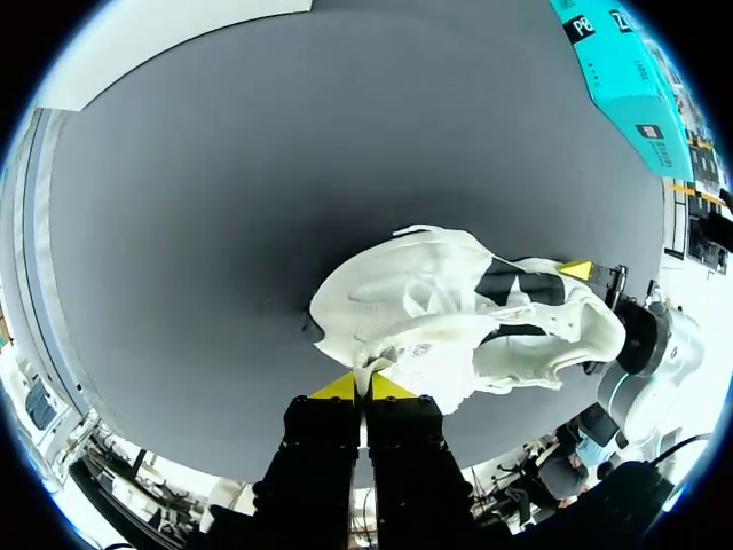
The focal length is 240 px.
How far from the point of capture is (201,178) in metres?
0.16

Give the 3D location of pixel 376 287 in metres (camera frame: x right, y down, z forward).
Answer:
(0.008, 0.004, 0.156)

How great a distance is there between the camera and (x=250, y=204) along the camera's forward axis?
171mm

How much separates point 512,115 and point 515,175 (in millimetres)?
68

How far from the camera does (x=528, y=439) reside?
1.182 feet

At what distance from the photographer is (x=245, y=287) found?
19.0 cm

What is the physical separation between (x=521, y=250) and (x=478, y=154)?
107mm

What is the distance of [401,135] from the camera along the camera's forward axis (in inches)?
6.62

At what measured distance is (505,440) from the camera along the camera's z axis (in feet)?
1.09

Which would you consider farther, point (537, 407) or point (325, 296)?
point (537, 407)

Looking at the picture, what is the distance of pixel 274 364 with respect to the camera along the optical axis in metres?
0.22

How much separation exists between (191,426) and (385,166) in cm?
41.2

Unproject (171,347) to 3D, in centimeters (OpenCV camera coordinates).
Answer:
(-21.5, 7.4, 19.8)

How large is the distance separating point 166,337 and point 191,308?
2.44 inches

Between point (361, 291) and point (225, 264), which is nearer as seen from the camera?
point (361, 291)

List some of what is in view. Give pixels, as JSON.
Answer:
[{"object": "shoebox", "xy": [619, 80]}, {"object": "shoe", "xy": [458, 311]}]

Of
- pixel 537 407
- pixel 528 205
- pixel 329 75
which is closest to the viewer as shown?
pixel 329 75

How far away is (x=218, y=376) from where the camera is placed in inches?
8.44
